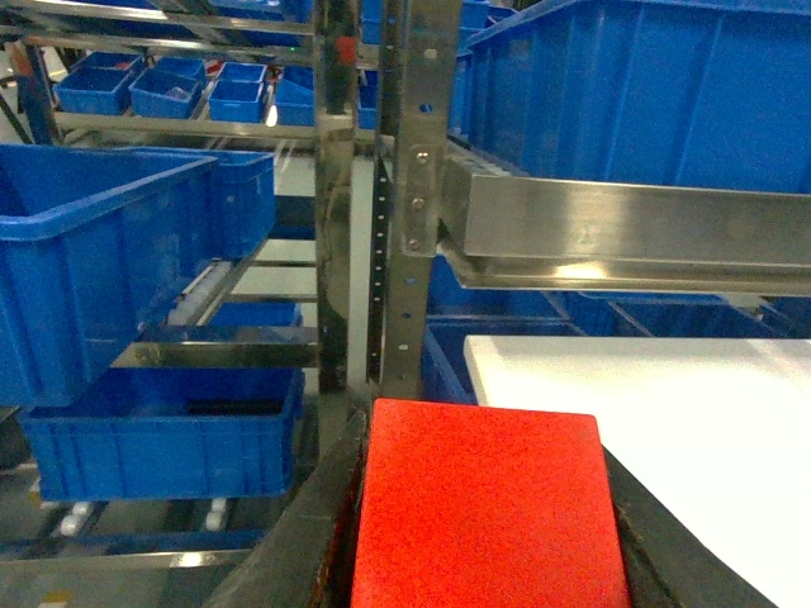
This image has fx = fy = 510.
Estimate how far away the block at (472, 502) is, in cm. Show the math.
Actual size ~ 3.4 cm
Edges: (361, 502), (612, 502)
Apparent size = 612 - 361 = 251 px
Distance from the camera = focal length * actual size / apparent size = 510 * 3.4 / 251 = 6.9 cm
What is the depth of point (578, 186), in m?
0.426
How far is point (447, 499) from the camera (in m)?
0.069
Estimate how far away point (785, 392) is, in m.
0.516
